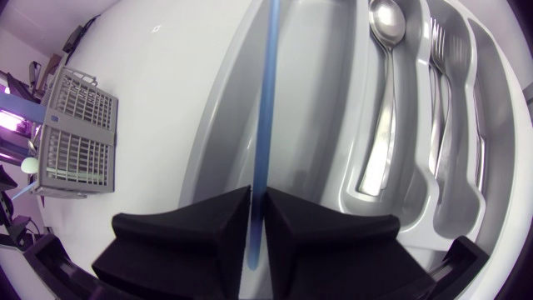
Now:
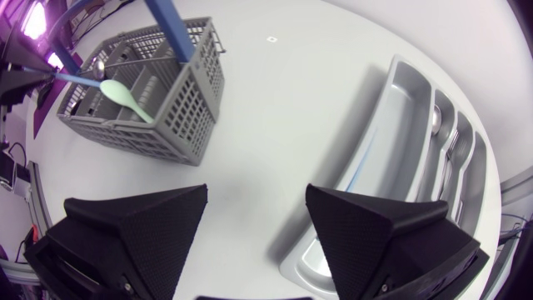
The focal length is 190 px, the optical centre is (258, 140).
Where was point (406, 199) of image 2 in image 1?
[325, 188]
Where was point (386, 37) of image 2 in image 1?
out of view
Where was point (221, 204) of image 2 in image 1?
hidden
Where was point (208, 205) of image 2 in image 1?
hidden
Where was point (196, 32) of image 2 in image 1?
[65, 80]
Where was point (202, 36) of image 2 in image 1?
[55, 88]
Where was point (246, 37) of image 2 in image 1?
[138, 39]
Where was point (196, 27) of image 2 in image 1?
[63, 77]
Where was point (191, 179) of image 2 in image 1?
[114, 204]
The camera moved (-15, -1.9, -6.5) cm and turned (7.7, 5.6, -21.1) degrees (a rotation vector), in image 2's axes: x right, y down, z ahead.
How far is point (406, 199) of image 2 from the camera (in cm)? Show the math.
Same point in image 1: (325, 188)
Lens distortion: too large to triangulate
Depth by eye ≈ 15.3 cm
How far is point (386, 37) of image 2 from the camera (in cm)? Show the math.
Same point in image 1: out of view, so can't triangulate
Depth by eye ≈ 33.7 cm
